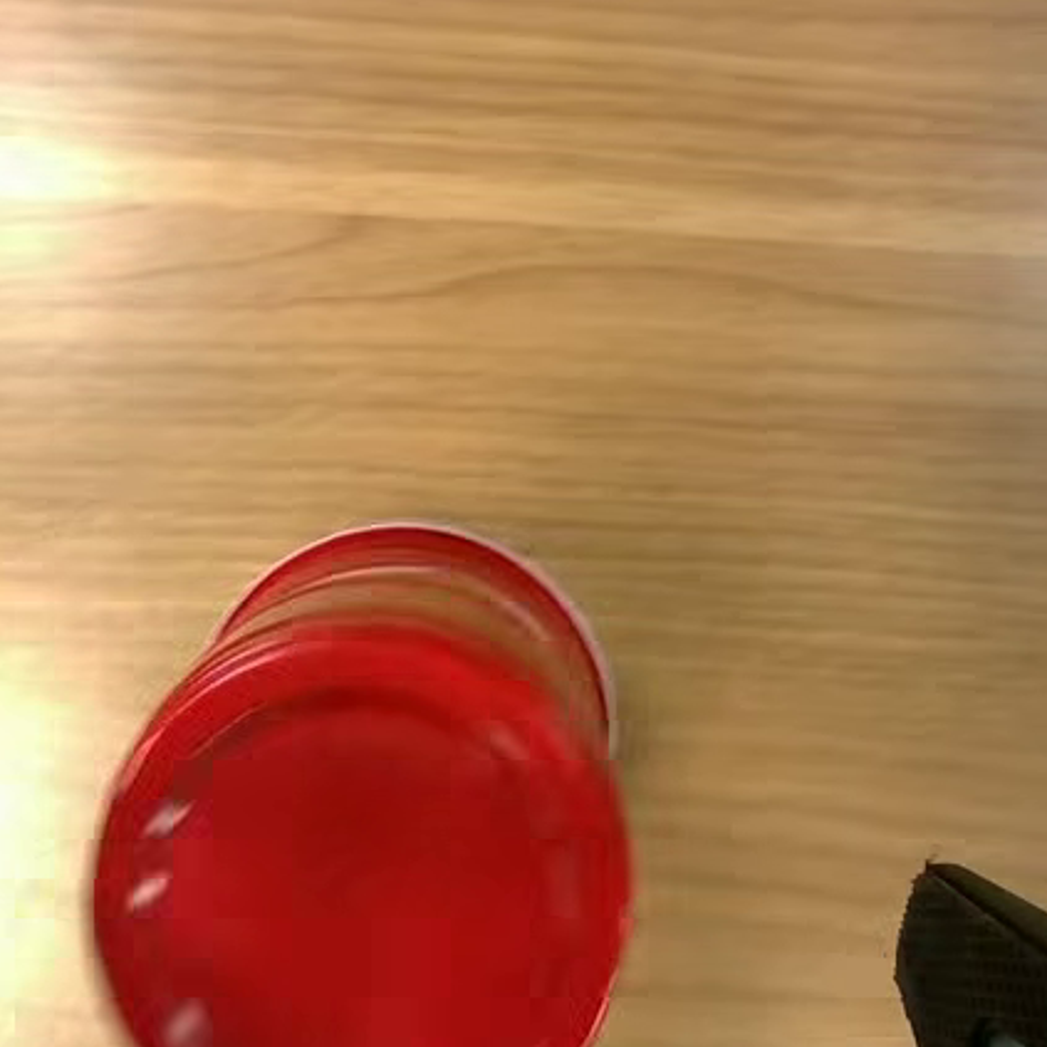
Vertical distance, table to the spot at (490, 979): 11 centimeters
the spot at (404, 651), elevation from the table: 11 centimeters
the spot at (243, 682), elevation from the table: 11 centimeters
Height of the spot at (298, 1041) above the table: 11 centimeters
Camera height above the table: 22 centimeters
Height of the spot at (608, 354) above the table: 0 centimeters
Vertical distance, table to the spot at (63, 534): 0 centimeters
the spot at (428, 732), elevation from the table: 11 centimeters
